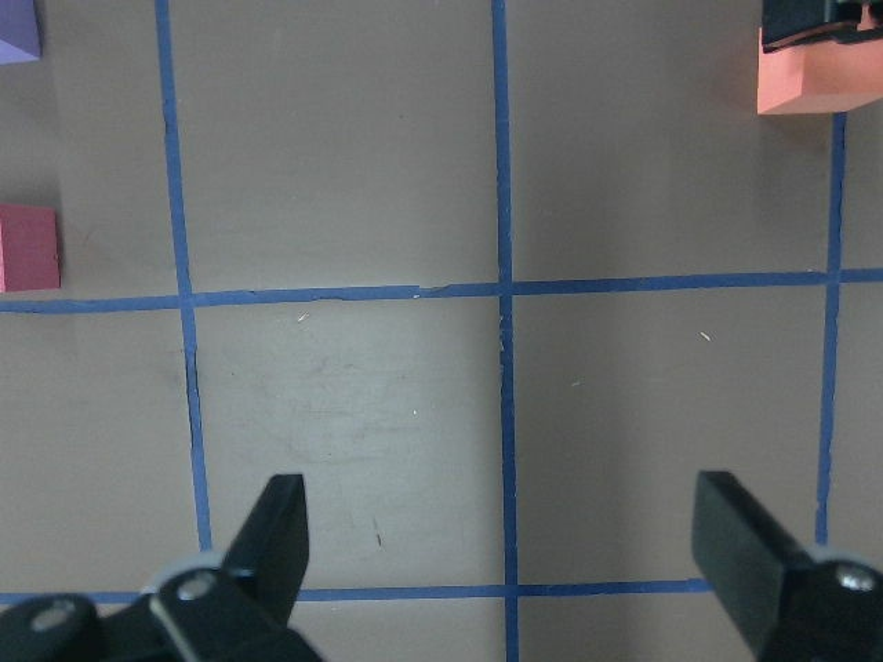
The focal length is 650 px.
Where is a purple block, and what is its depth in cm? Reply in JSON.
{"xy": [20, 37], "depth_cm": 44.4}
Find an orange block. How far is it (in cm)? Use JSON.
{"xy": [825, 76], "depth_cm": 39.8}
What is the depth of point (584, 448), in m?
0.49
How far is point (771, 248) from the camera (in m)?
0.47
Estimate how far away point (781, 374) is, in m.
0.48
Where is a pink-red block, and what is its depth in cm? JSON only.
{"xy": [29, 240], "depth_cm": 45.5}
